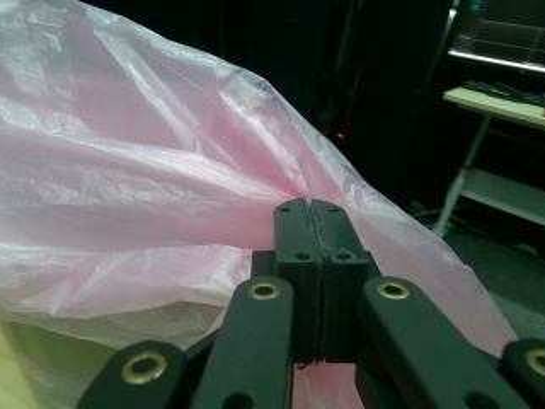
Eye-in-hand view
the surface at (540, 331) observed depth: 1.4 metres
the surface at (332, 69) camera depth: 2.0 metres
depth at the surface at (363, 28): 1.9 metres
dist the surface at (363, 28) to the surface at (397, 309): 2.1 metres
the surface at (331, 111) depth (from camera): 2.0 metres
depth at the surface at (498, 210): 1.9 metres
